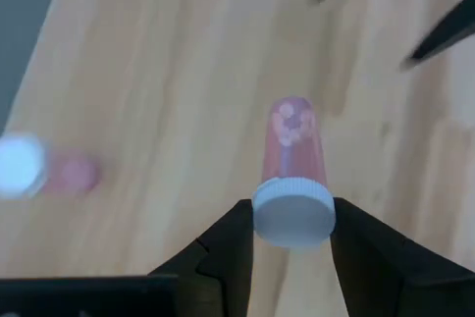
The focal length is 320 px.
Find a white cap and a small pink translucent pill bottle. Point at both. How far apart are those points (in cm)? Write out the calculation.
White cap: pixel (292, 200), depth ≈ 9.3 cm
Small pink translucent pill bottle: pixel (25, 170), depth ≈ 14.2 cm
Offset in the image plane ≈ 11.6 cm
Depth offset = 14.2 - 9.3 = 4.9 cm
Straight-line distance = sqrt(offset in the image plane^2 + depth offset^2) = sqrt(11.6^2 + 4.9^2) = 12.6 cm
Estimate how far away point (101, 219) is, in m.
0.200
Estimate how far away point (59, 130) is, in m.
0.206
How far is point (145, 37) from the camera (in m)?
0.216
